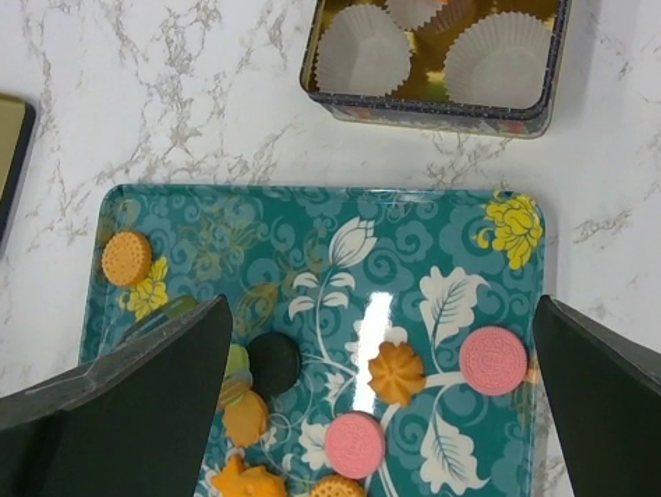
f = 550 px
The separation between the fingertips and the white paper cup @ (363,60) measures 31 cm.
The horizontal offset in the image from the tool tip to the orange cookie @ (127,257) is 22 cm to the left.
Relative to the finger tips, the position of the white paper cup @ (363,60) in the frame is higher.
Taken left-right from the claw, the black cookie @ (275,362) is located 8 cm to the left.
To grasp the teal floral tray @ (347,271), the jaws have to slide left.
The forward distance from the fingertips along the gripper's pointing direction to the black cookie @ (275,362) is 11 cm.
